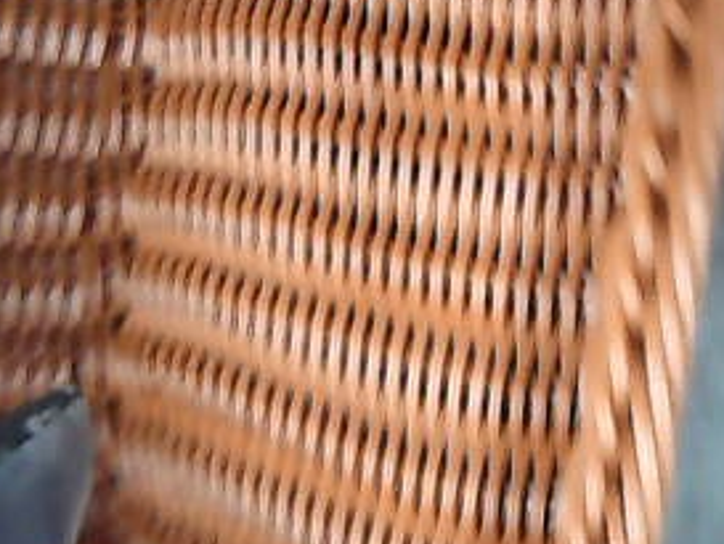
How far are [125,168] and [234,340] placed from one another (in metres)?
0.050

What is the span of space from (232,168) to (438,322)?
0.205 feet

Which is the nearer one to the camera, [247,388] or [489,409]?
[489,409]

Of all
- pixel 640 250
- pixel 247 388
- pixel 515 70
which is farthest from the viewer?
pixel 247 388

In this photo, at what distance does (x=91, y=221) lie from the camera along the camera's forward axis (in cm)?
28.8

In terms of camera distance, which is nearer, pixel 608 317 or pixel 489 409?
pixel 608 317

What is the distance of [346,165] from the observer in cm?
25.9

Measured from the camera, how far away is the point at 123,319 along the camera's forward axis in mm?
299

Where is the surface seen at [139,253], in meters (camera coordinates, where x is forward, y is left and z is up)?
(0.295, 0.052, 0.005)

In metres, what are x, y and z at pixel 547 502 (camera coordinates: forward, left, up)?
(0.244, -0.038, -0.047)

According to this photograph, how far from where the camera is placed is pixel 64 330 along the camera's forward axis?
290 millimetres

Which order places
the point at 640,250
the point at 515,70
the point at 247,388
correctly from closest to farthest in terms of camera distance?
the point at 640,250, the point at 515,70, the point at 247,388

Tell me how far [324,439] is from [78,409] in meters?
0.165

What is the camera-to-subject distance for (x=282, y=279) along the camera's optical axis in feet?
0.889

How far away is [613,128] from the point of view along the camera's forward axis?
0.748 feet

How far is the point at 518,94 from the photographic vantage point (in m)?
0.236

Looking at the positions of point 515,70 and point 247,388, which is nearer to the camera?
point 515,70

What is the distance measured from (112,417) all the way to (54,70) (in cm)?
8.5

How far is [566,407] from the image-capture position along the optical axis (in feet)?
0.783

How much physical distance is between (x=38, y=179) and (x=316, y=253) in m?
0.064

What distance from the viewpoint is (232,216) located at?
0.911 ft

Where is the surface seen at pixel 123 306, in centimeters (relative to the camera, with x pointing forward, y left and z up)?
(29.8, 5.6, -0.8)

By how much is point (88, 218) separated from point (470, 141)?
0.097m
